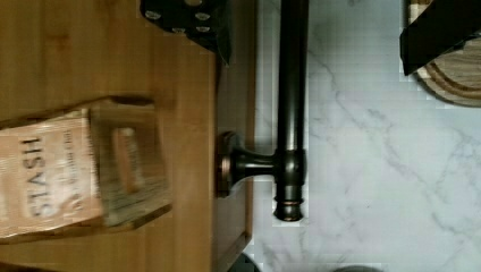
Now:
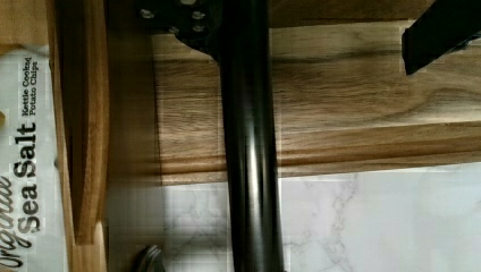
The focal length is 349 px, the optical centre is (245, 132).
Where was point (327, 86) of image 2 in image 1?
out of view
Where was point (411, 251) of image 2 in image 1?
out of view
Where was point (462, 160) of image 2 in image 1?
out of view
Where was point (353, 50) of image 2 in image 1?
out of view
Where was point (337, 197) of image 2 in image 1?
out of view
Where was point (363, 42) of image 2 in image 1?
out of view
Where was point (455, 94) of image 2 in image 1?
out of view
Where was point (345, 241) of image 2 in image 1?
out of view
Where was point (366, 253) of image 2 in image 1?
out of view
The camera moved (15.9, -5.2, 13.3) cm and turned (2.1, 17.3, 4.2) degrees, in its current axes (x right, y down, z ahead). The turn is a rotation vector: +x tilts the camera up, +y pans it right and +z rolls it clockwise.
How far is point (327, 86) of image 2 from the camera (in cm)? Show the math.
Match in image 1: out of view, so can't triangulate
Depth by eye ≈ 21.1 cm
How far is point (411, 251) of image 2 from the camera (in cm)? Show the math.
Match in image 1: out of view, so can't triangulate
Depth by eye ≈ 23.2 cm
